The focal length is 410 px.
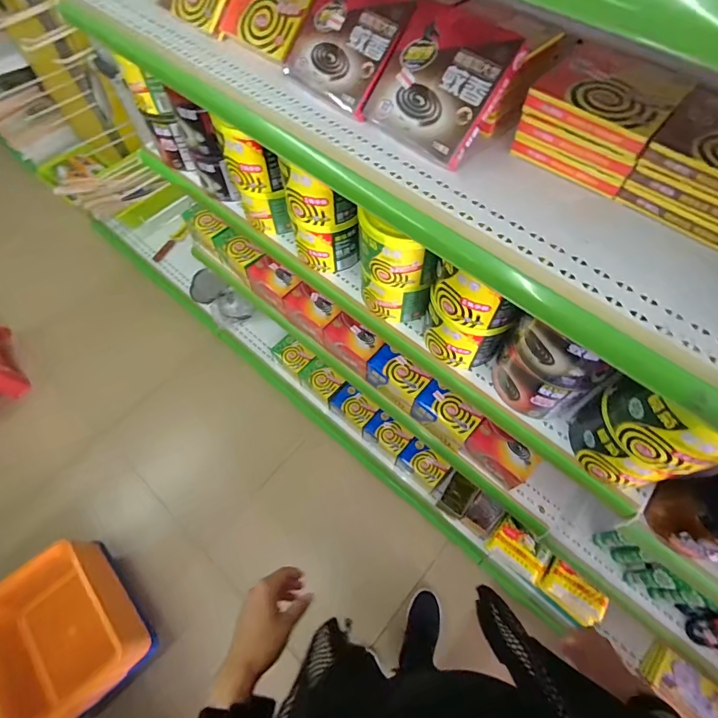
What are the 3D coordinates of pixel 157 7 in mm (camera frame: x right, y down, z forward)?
(-329, -575, 673)

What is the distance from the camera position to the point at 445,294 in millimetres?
573

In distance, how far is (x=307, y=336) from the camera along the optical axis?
113.5 cm

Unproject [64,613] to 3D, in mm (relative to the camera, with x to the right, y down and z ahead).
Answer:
(-856, 740, 1195)

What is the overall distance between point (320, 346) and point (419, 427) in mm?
335

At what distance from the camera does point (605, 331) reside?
405 mm

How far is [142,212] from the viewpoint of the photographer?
6.168 ft

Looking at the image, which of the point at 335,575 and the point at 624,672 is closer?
the point at 624,672

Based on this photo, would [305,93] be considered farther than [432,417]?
No

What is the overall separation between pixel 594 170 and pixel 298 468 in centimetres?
153.8

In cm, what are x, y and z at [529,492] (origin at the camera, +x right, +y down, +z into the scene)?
(39.8, 31.1, 96.1)

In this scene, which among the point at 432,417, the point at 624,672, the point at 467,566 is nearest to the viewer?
the point at 624,672

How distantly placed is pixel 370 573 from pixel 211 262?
1.273 m

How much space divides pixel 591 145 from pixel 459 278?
0.649 feet

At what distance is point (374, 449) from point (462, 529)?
381 millimetres

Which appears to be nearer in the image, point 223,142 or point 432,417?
point 223,142

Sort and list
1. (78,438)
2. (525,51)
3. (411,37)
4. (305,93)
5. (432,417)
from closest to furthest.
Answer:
(525,51) < (411,37) < (305,93) < (432,417) < (78,438)

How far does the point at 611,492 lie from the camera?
62.3 centimetres

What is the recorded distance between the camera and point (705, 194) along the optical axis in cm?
42.1

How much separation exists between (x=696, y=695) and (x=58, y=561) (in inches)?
72.34

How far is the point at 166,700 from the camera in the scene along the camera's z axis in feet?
4.101

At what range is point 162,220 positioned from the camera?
1.878 metres

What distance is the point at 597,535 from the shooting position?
0.961 m
